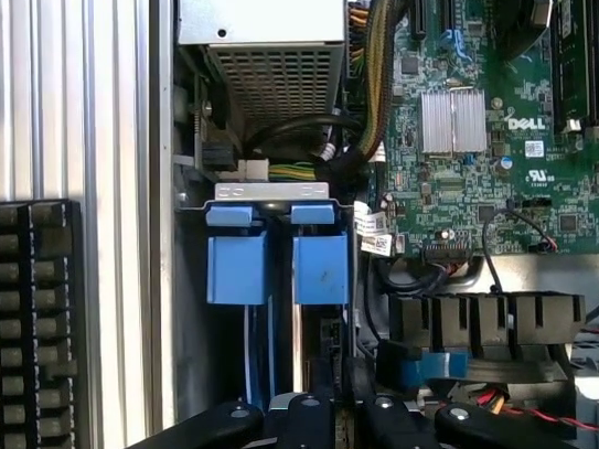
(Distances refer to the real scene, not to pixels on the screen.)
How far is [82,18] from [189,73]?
0.228 meters

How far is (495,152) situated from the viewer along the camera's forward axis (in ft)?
0.998

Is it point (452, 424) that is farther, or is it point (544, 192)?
point (544, 192)

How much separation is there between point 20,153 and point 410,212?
0.300m

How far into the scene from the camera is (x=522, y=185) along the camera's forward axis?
30.6cm

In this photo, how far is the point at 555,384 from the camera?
0.219m

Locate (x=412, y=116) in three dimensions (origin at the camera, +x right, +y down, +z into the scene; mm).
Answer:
(80, -77, 310)

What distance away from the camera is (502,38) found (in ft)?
0.929

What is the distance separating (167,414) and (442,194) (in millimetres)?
232

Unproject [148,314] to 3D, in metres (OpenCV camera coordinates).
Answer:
(-0.116, 0.069, 0.331)

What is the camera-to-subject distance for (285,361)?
209 millimetres

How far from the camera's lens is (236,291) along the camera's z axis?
0.169 metres

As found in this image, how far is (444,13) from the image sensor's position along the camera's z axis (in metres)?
0.314

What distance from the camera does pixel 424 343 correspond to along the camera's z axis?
227 mm

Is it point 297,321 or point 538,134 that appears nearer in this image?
point 297,321

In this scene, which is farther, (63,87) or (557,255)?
(63,87)

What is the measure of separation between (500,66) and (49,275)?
34.9 cm
